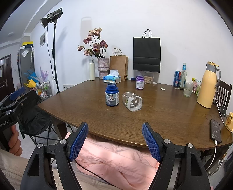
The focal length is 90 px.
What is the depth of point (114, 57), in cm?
88.6
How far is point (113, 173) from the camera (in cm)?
21.1
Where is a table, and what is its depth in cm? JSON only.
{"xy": [167, 115], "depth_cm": 34.5}
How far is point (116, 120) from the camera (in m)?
0.335
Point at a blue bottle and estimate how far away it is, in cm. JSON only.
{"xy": [111, 94], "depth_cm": 40.0}
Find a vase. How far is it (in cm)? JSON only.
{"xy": [103, 67], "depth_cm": 91.3}
